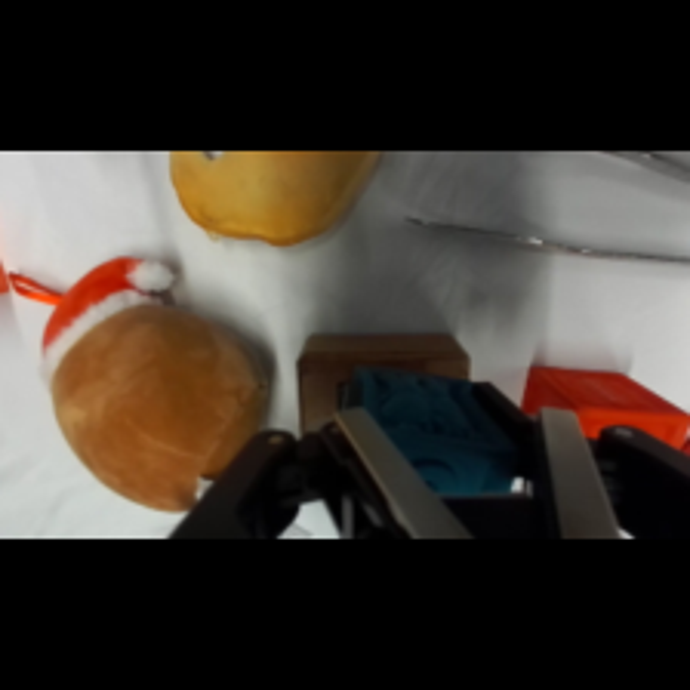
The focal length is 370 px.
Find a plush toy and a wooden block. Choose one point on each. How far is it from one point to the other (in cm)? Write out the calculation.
Plush toy: at (275, 198), depth ≈ 17.7 cm
Wooden block: at (328, 361), depth ≈ 19.3 cm
Difference across the image ≈ 8.2 cm
Depth difference = 19.3 - 17.7 = 1.6 cm
Distance = sqrt(difference across the image^2 + depth difference^2) = sqrt(8.2^2 + 1.6^2) = 8.4 cm
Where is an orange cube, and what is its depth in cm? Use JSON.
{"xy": [599, 401], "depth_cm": 18.9}
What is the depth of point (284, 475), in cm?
10.4
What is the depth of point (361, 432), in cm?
10.3
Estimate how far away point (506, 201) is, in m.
0.200
